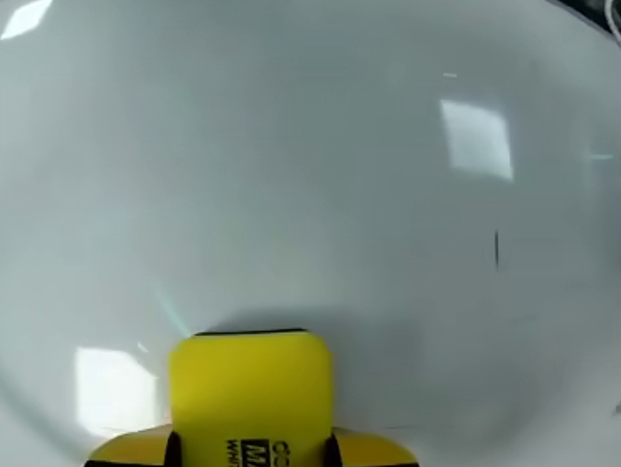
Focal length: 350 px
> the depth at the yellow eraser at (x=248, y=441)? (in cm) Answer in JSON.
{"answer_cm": 8.4}
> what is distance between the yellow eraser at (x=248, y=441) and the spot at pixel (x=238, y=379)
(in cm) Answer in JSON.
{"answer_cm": 1.8}
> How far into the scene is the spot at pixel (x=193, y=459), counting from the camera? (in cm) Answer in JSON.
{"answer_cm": 8.0}
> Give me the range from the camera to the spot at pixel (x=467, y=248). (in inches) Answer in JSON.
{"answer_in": 5.5}
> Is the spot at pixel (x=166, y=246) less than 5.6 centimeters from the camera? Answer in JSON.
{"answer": false}
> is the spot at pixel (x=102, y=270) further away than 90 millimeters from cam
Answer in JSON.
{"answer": true}
